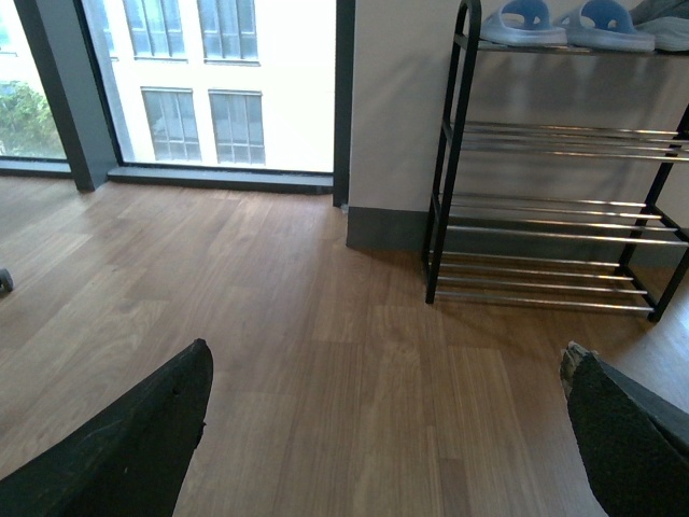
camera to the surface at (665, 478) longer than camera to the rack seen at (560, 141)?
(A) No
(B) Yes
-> A
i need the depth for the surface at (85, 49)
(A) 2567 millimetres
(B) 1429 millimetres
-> B
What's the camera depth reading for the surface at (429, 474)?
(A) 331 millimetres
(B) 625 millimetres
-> B
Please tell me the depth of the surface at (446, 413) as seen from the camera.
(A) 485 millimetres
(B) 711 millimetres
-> B
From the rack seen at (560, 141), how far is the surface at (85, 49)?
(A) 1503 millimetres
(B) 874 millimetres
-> A
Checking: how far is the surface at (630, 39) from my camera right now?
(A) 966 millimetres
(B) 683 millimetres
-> B
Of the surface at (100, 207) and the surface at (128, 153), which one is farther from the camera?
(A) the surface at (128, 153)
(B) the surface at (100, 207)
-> A
